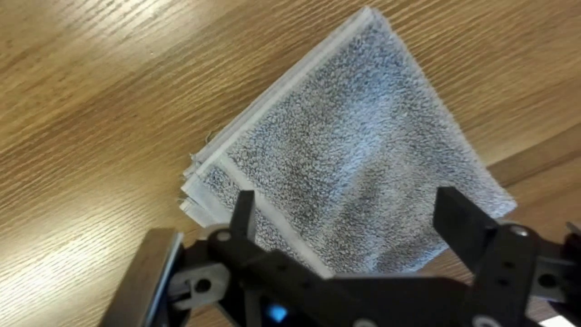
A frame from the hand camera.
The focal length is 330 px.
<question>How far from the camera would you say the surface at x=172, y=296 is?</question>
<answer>~0.106 m</answer>
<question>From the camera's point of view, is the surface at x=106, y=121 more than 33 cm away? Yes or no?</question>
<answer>no</answer>
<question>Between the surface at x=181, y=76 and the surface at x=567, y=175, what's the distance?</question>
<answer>~0.293 m</answer>
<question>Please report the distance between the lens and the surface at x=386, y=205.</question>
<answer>~0.256 m</answer>
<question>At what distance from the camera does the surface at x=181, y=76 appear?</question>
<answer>~0.227 m</answer>
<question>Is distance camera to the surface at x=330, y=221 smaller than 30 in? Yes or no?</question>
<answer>yes</answer>
